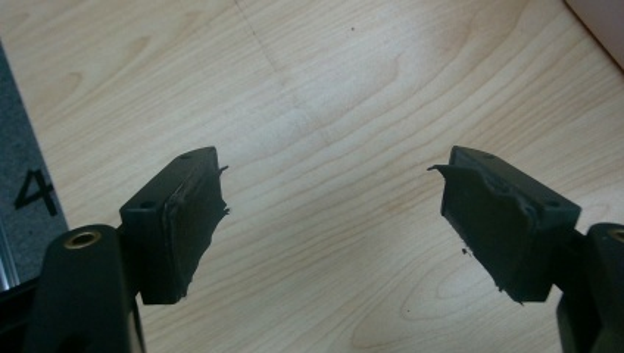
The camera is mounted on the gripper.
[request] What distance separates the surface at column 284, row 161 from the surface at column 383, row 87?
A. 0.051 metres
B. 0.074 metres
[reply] B.
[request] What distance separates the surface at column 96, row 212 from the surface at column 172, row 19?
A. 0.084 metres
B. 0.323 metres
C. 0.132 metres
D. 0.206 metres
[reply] C.
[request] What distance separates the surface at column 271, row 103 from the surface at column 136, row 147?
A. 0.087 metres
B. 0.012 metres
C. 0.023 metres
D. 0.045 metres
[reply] A.
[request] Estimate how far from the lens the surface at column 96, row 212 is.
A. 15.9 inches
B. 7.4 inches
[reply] B.
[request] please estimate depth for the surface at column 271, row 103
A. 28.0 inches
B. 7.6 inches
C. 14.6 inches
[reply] B.
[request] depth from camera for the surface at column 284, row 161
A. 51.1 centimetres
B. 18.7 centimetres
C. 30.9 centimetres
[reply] B.
